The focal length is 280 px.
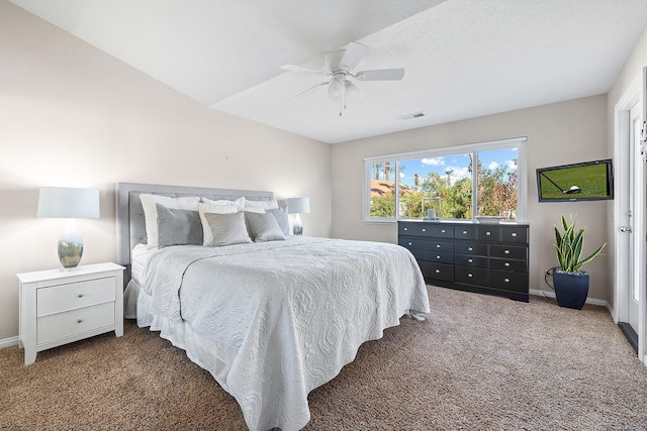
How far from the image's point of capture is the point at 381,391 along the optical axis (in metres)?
1.74

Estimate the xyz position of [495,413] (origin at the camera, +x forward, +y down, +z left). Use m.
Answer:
(1.55, 1.09, -0.95)

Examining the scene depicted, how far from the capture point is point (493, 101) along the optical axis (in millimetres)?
3537

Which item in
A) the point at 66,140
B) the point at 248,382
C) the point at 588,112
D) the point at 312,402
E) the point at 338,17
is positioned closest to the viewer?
the point at 248,382

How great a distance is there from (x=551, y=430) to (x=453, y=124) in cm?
394

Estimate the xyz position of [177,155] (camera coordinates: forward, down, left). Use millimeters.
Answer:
(3465, -734, 1799)

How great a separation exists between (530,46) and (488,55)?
0.30 m

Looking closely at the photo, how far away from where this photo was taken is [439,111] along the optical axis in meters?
3.90

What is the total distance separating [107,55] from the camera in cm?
290

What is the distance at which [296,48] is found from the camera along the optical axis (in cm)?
250

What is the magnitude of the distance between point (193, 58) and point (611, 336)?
464 centimetres

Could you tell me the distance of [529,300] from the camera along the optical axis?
11.3 ft

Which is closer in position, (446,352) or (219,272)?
(219,272)

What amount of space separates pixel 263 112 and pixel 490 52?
2782mm

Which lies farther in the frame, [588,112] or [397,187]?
[397,187]

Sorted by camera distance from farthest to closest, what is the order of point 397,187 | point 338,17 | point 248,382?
point 397,187 → point 338,17 → point 248,382

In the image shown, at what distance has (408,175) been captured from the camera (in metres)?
4.98

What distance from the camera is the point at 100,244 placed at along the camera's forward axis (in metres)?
2.85

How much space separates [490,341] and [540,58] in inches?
101

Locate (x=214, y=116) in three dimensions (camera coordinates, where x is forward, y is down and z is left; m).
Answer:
(3.85, -1.36, 1.49)

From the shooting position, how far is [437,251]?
4.05 meters

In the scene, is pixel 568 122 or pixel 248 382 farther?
pixel 568 122

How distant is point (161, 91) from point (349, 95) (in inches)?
89.0
